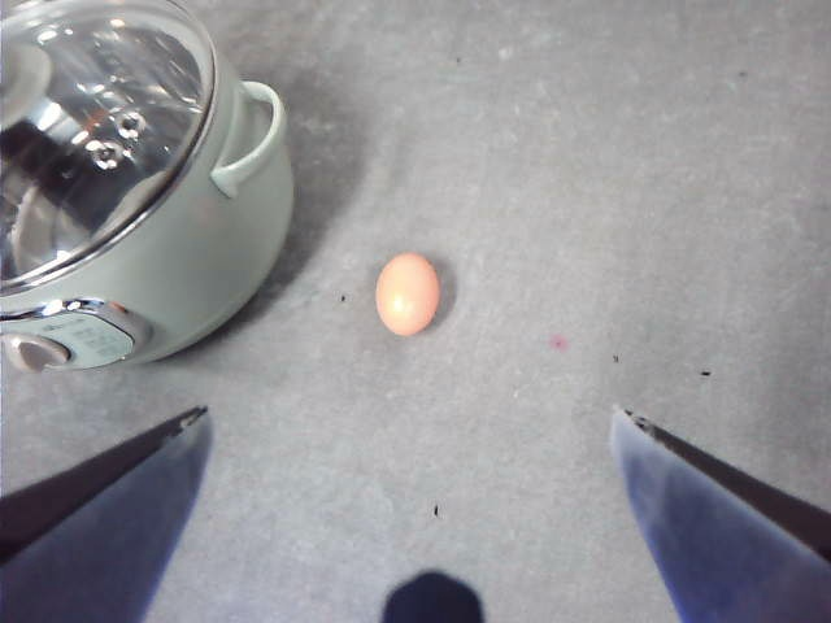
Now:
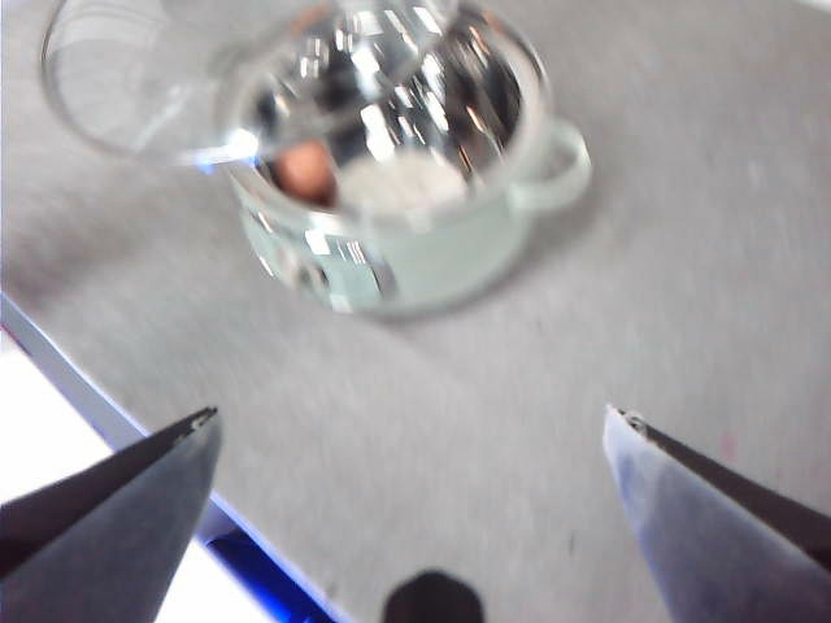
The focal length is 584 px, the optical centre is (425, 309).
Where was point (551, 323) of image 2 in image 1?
[353, 290]
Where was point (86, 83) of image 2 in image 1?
out of view
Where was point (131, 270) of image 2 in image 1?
out of view
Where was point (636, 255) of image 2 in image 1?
[417, 185]
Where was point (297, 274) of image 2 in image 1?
[24, 355]
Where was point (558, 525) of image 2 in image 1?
[417, 495]
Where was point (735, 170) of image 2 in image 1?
[487, 61]
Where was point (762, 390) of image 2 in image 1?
[575, 270]
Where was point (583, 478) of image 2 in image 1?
[428, 435]
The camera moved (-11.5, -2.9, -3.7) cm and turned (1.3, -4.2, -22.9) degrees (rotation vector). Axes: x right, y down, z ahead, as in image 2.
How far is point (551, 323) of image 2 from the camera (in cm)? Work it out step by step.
Same point in image 1: (353, 290)
Lens distortion: small
With the camera's turn undone = (353, 290) rotated by (-1.3, 4.2, 22.9) degrees = (405, 285)
Parallax in x = 405 - 551 = -146 px
Pixels from centre = 405 - 425 = -20 px
Depth = (focal length * move right - pixels from centre * move ahead) / parallax = (584 * (-11.5) - (-20) * (-3.7)) / (-146) = (-6716 - 74) / (-146) = -6790 / (-146) = 46.5 cm
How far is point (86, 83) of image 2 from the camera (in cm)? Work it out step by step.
Same point in image 1: out of view, so can't triangulate
Depth by eye ~ 63.0 cm
